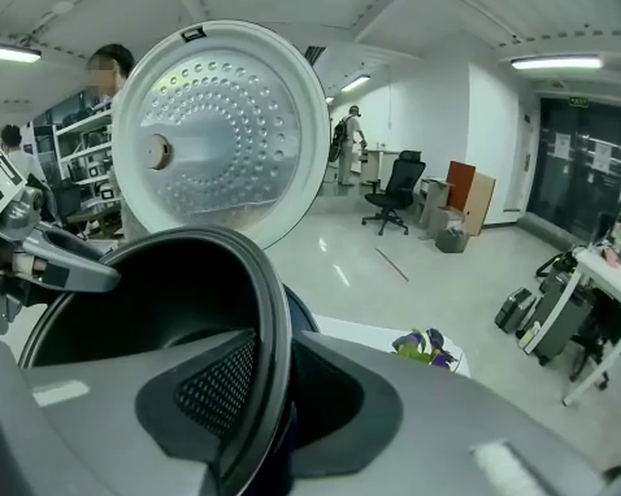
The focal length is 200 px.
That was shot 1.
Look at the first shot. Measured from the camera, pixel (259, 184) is 0.20 m away.
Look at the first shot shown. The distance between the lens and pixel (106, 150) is 1.73 m.
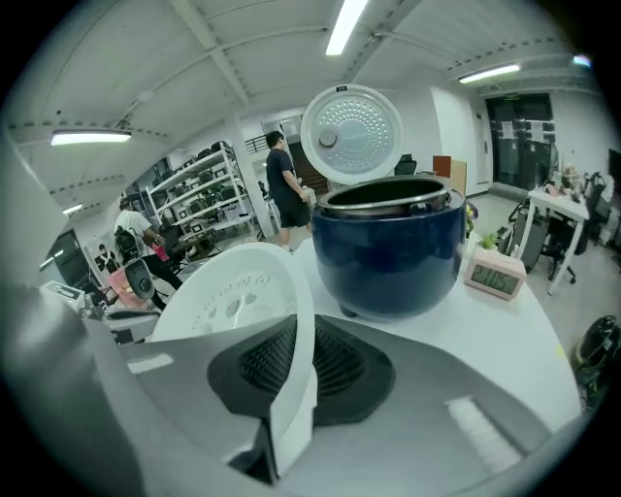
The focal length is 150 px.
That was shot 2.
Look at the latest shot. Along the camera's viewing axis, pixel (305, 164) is 5.25 m out.
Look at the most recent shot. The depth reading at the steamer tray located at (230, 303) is 0.17 m.
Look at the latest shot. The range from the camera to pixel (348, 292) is 0.21 m.
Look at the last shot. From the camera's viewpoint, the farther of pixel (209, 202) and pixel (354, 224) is pixel (209, 202).
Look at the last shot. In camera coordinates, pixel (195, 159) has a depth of 2.17 m.
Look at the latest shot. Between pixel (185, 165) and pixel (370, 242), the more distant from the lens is pixel (185, 165).
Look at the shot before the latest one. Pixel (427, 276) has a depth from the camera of 1.84 m.
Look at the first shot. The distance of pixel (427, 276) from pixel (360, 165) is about 3.01 m.
